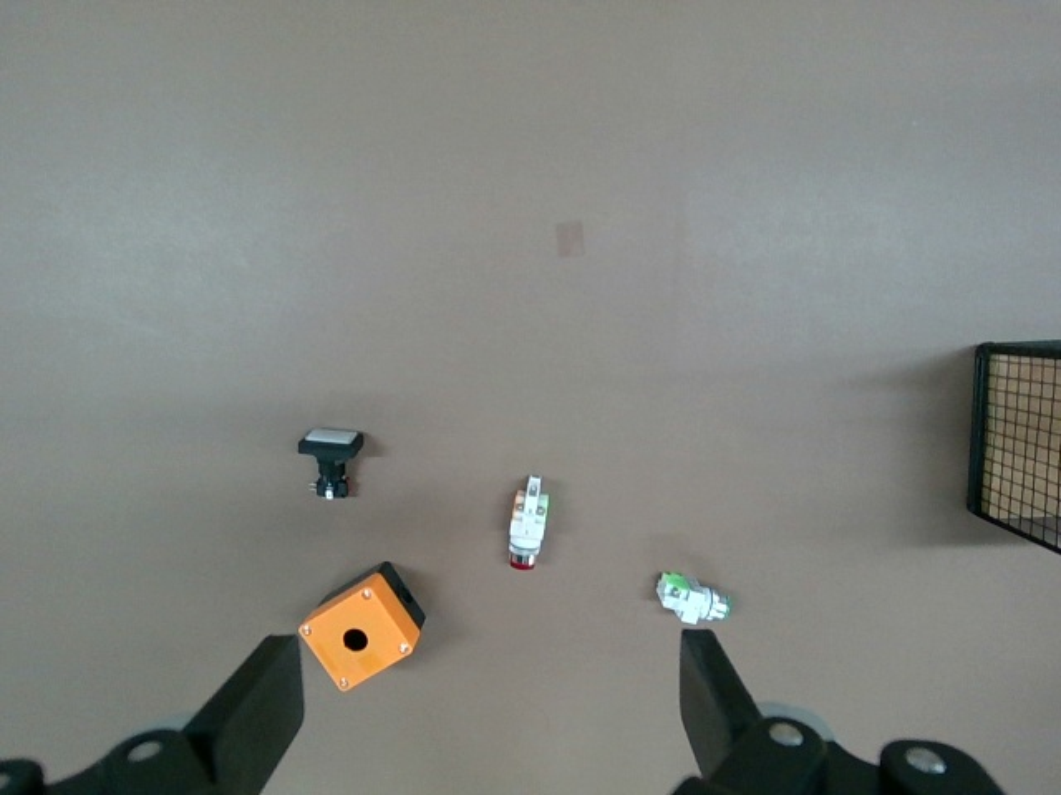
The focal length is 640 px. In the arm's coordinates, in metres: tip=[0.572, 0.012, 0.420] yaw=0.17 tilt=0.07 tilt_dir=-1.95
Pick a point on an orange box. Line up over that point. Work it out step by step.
Orange box: pixel (362, 628)
Where the gripper would land: (541, 403)
Gap right in the picture ~ -0.158 m
Gap up in the picture ~ -0.185 m
Picture right, in the arm's axes = (cos(yaw), sin(yaw)) = (cos(0.17), sin(0.17)) = (0.986, 0.169)
Picture up, in the arm's axes = (-sin(yaw), cos(yaw)) = (-0.169, 0.986)
Move = gap right * picture right + gap up * picture up = -0.158 * (0.986, 0.169) + (-0.185) * (-0.169, 0.986) = (-0.125, -0.209) m
Target = tip + move = (0.572, 0.012) + (-0.125, -0.209) = (0.447, -0.197) m
Length of the move = sqrt((-0.125)**2 + (-0.209)**2) = 0.244 m
Already lined up (within 0.02 m)? 0.244 >= 0.02, so no
